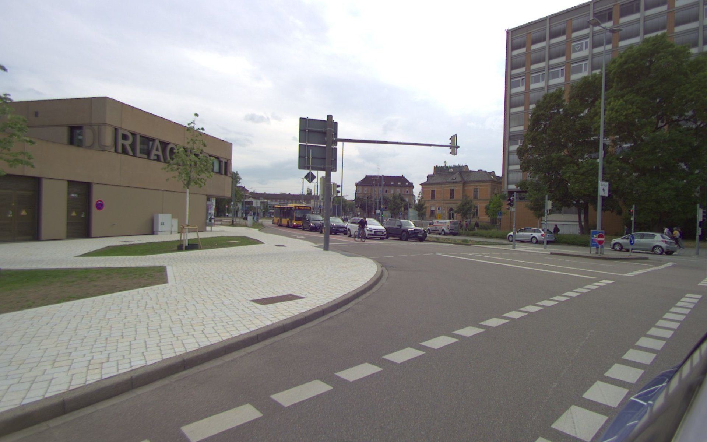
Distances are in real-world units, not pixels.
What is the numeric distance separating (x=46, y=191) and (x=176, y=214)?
893 centimetres

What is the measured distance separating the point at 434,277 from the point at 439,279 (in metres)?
0.29

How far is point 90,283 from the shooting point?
26.7ft

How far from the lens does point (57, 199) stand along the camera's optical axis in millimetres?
17667

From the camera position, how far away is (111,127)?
20505 millimetres

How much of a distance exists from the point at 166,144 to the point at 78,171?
22.2 feet

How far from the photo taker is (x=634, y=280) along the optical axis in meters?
9.72

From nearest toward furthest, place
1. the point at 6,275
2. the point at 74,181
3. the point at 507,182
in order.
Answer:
the point at 6,275 → the point at 74,181 → the point at 507,182

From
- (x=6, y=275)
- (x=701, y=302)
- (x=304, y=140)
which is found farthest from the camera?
(x=304, y=140)

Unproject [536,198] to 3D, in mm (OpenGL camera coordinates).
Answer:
(18577, 1754, -36166)

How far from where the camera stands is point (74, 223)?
61.9 feet

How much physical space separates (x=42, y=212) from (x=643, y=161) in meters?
45.1

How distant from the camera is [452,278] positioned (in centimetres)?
942

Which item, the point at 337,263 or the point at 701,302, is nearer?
the point at 701,302

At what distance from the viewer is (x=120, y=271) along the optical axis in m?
9.80

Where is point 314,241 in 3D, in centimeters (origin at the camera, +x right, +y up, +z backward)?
(-215, -148, -2300)

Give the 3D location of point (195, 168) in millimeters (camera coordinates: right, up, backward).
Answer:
(-6831, 2093, -16327)

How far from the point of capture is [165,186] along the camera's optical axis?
81.2ft

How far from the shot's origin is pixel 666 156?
107 ft

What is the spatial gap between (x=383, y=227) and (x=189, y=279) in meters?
20.8

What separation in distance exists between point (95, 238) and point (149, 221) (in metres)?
4.82

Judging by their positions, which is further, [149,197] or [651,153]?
[651,153]

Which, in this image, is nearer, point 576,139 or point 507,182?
point 576,139
